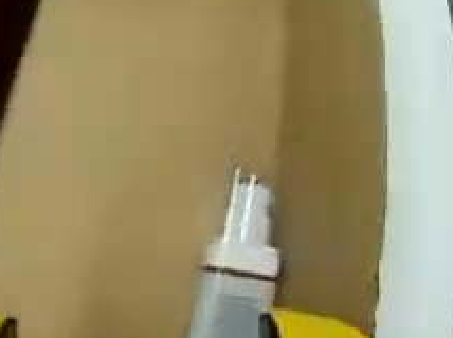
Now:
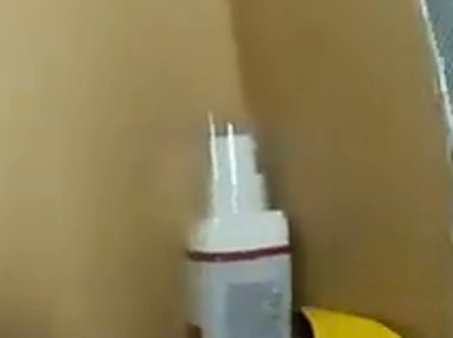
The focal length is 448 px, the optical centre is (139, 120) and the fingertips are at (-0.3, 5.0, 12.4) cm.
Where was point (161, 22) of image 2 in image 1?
[225, 89]
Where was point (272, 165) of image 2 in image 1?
[278, 213]
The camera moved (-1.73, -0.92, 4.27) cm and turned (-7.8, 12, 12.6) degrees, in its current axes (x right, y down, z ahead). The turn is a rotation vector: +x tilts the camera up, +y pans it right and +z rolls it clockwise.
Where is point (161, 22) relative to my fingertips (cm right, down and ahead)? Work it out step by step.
Match in image 1: (225, 89)
Lens distortion: small
Without the rotation = (225, 89) rotated by (7.8, -12, -12.6) degrees = (116, 20)
Disparity in x = 116 - 161 = -45 px
Pixels from centre = 116 - 139 = -23 px
Depth = (focal length * move right - pixels from centre * move ahead) / disparity = (448 * (-1.73) - (-23) * 4.27) / (-45) = (-775.04 - (-98.21)) / (-45) = -676.83 / (-45) = 15.0 cm
Right of the camera = (x - centre x) * depth / focal length = (161 - 139) * 15.0 / 448 = 0.7 cm
Down from the camera = (y - centre y) * depth / focal length = (22 - 120) * 15.0 / 448 = -3.3 cm
Offset = (right, down, depth) - fingertips = (0.7, -3.3, 15.0) - (-0.3, 5.0, 12.4) = (1.0, -8.3, 2.6) cm
Between the fingers? no
